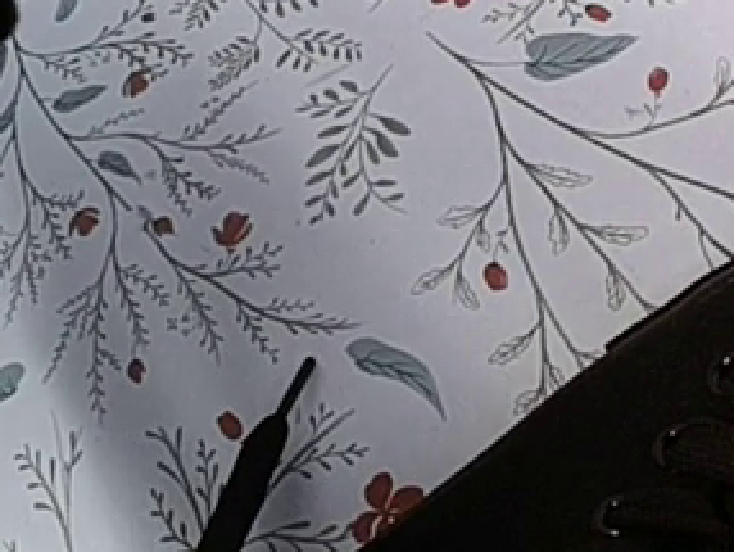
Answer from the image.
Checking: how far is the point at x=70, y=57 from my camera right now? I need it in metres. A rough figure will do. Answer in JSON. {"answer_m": 0.32}
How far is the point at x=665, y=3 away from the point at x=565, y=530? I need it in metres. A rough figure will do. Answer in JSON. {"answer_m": 0.16}
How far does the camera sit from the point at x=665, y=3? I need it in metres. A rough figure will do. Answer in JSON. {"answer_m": 0.24}
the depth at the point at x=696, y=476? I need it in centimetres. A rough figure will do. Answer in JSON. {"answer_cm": 14}
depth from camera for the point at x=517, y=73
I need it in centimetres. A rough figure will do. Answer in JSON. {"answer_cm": 24}
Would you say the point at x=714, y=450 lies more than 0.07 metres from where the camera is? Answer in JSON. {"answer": true}
